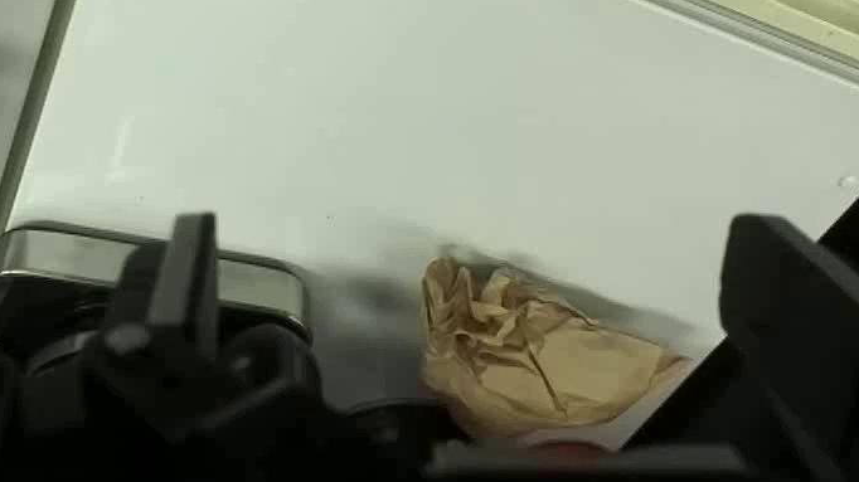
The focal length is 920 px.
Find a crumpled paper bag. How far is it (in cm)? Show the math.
Pixel: (548, 360)
Edges: (421, 309), (620, 416)
Size in the image = √((620 - 421)² + (416 - 309)²) = 226 px
Actual size ≈ 13.6 cm
Depth = focal length × actual size / size in the image = 920 × 13.6 / 226 = 55.4 cm
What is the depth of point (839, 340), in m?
0.128
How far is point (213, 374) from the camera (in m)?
0.112
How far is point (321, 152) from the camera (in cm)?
54.7
